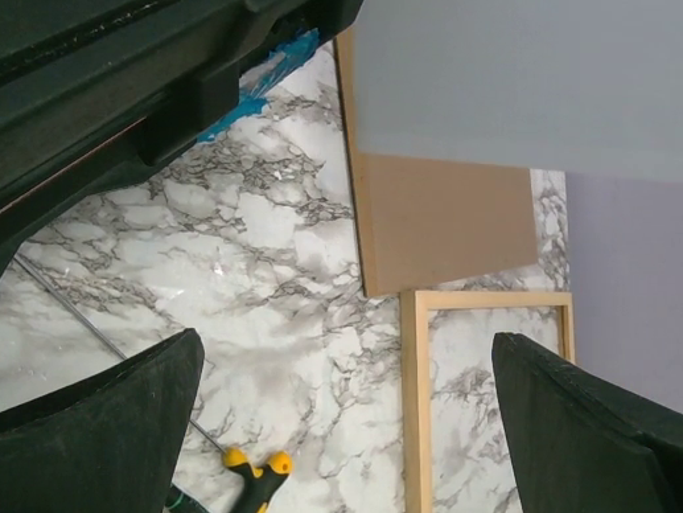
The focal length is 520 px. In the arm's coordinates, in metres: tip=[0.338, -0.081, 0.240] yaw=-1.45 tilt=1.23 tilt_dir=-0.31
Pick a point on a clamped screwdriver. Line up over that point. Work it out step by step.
Clamped screwdriver: pixel (260, 480)
Spot straight below the gripper: (65, 353)
Offset right in the picture ≈ 0.134 m
Offset up in the picture ≈ -0.089 m
Picture right, in the arm's axes = (cos(yaw), sin(yaw)) = (cos(-1.45), sin(-1.45)) = (0.121, -0.993)
Picture up, in the arm's axes = (-sin(yaw), cos(yaw)) = (0.993, 0.121)
Move = offset right × picture right + offset up × picture up = 0.134 × (0.121, -0.993) + (-0.089) × (0.993, 0.121) = (-0.072, -0.144) m
Target = tip + move = (0.338, -0.081) + (-0.072, -0.144) = (0.266, -0.225) m
Distance to move = √((-0.072)² + (-0.144)²) = 0.161 m
Lined up already (within 0.02 m)? 0.161 ≥ 0.02, so no
